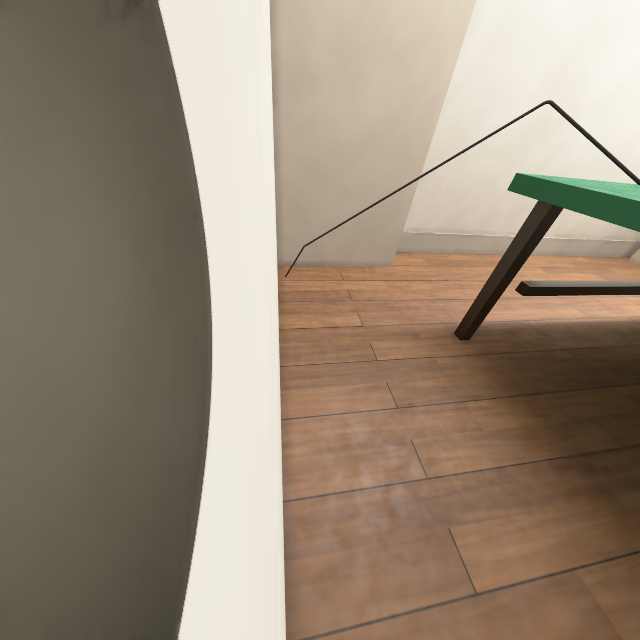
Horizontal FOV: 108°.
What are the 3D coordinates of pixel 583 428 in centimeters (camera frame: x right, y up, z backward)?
(104.4, -43.0, -92.3)

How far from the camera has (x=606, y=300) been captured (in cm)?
176.2

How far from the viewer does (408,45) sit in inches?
42.81

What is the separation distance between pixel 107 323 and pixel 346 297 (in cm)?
137.1

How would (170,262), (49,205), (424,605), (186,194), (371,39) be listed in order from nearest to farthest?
1. (49,205)
2. (170,262)
3. (186,194)
4. (424,605)
5. (371,39)

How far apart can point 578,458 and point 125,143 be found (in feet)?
4.583

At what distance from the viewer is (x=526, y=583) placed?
1.906 feet

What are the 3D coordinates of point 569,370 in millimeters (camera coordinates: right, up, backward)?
(1244, -252, -1161)

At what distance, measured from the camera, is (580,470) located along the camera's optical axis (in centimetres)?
80.0

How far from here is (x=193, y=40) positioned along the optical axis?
16 millimetres

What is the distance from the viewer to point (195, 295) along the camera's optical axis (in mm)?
298

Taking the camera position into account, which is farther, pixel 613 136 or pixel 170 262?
pixel 613 136

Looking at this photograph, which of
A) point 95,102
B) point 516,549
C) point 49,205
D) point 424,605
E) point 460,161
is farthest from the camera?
point 460,161

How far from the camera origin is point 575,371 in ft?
3.805

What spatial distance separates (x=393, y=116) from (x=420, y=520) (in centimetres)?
176.3

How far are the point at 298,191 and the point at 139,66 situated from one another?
1.358 m

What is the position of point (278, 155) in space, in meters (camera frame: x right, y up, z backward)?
(-0.229, 0.908, -1.286)

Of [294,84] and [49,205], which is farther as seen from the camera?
[294,84]

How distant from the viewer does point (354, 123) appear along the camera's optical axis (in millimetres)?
1244

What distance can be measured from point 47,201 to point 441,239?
2.414 m

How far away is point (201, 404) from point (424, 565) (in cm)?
71.7

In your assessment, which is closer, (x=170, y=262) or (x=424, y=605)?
(x=170, y=262)

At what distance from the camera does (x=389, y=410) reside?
35.67 inches
